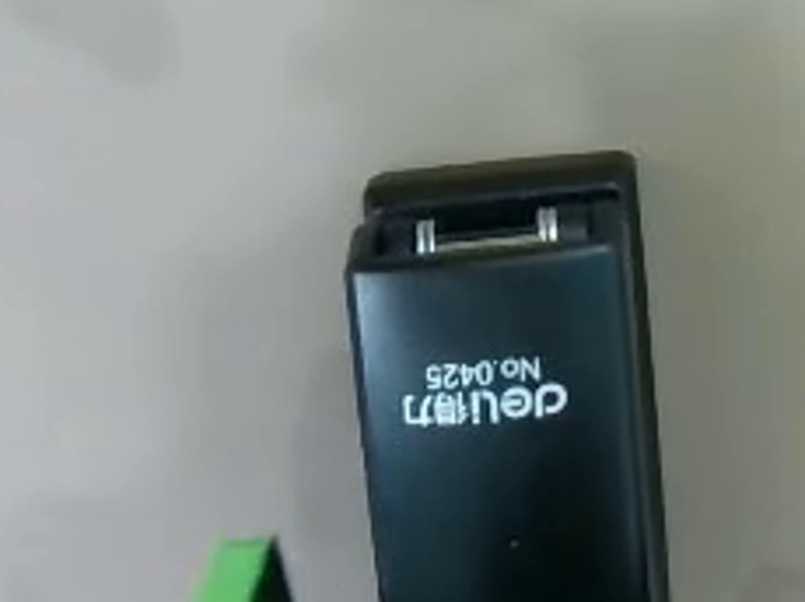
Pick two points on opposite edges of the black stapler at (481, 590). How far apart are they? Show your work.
Actual size ≈ 3.0 cm
Opposite edges: (379, 599), (668, 575)
Size in pixels = sqrt((668 - 379)^2 + (599 - 575)^2) = 290 px
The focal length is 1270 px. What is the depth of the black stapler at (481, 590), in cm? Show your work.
Depth = focal length * actual size / size in pixels = 1270 * 3.0 / 290 = 13.1 cm
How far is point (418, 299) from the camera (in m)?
0.122
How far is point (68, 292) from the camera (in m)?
0.166
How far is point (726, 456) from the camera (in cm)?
16.3
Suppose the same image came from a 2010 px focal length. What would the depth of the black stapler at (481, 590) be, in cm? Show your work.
Depth = focal length * actual size / size in pixels = 2010 * 3.0 / 290 = 20.8 cm
